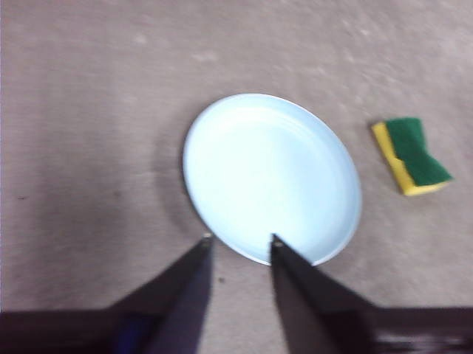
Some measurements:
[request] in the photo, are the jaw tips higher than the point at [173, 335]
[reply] yes
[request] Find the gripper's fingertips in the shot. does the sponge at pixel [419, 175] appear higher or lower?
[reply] higher
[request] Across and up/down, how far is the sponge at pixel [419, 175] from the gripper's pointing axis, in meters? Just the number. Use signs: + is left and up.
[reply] (-0.221, -0.073)
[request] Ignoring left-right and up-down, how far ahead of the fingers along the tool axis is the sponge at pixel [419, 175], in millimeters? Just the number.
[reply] 280
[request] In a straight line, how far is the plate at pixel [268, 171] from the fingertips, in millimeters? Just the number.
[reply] 247
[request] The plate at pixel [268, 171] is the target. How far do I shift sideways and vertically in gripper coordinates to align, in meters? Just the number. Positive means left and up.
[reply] (-0.030, -0.053)
